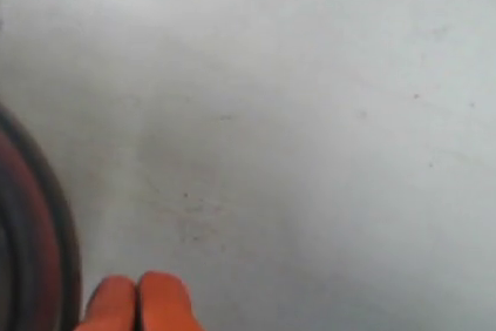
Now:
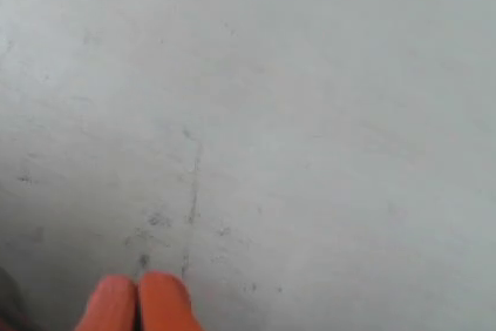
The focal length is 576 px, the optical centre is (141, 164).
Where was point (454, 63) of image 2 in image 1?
out of view
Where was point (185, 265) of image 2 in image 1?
out of view
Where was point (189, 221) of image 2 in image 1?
out of view
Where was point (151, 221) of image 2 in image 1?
out of view
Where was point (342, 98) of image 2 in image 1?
out of view
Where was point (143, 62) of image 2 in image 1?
out of view
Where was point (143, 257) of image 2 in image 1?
out of view
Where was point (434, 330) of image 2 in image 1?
out of view
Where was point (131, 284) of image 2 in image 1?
on the gripper
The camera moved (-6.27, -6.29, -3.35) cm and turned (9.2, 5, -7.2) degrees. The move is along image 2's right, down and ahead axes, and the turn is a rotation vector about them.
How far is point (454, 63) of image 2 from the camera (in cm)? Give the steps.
Same point in image 1: out of view, so can't triangulate
Depth by eye ~ 17.2 cm
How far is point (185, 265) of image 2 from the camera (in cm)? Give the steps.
Same point in image 1: out of view, so can't triangulate
Depth by eye ~ 19.3 cm
